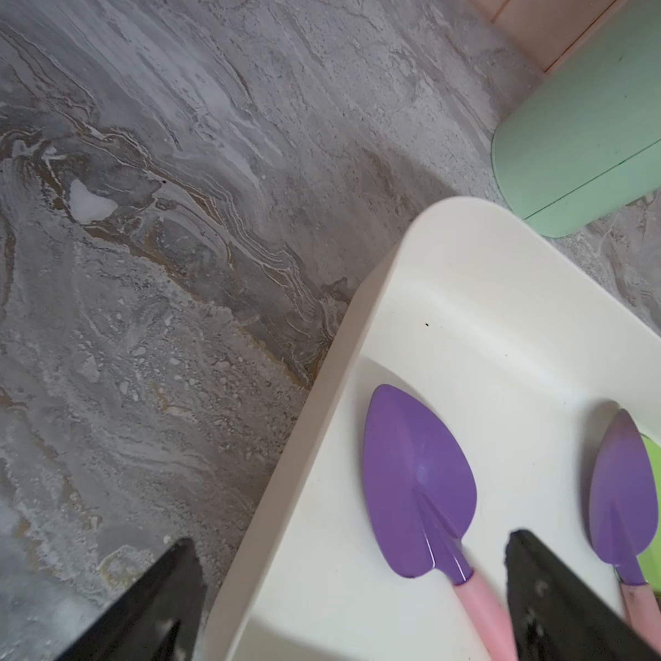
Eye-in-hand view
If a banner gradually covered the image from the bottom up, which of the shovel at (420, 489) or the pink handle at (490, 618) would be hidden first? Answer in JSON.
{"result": "the pink handle"}
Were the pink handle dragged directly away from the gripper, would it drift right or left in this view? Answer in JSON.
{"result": "right"}
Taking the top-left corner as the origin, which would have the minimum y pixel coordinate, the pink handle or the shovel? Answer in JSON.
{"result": "the shovel"}
